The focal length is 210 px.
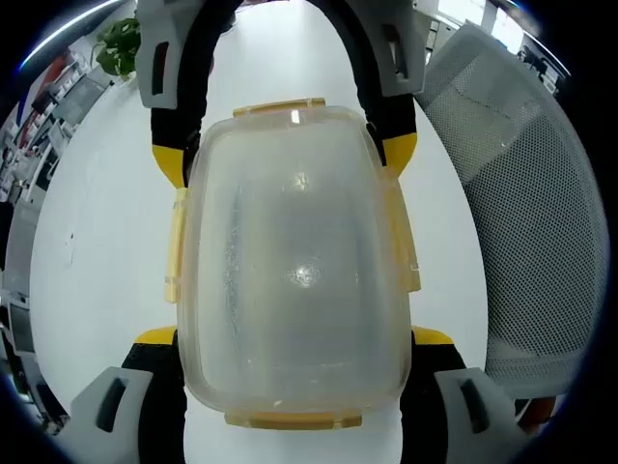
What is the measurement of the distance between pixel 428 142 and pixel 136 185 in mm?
365

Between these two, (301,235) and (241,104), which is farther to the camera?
(241,104)

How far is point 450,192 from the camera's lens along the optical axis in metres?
0.165

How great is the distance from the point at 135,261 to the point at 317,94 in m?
0.293

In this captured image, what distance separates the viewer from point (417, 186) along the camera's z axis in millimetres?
169

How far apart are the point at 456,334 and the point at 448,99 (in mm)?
294

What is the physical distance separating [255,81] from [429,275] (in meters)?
0.330

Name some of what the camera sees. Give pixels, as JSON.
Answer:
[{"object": "grey mesh chair", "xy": [526, 212]}, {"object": "green plant", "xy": [120, 43]}, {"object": "white table", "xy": [106, 251]}, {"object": "clear plastic container", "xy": [294, 261]}]

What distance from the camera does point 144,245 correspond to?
17.0 centimetres

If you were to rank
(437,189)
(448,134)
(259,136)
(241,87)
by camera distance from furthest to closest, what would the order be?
(241,87) > (448,134) > (437,189) > (259,136)

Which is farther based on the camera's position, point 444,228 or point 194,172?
point 444,228

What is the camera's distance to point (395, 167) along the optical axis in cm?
11.4

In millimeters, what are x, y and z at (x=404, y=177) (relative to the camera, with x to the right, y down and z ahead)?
(96, -53, 172)

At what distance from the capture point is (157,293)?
15.4 cm

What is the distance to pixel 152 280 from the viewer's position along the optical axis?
0.518ft

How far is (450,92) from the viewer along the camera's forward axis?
0.176m

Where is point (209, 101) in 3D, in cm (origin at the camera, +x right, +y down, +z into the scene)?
(-13.9, -19.8, 23.5)

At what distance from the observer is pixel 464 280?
13.8 cm
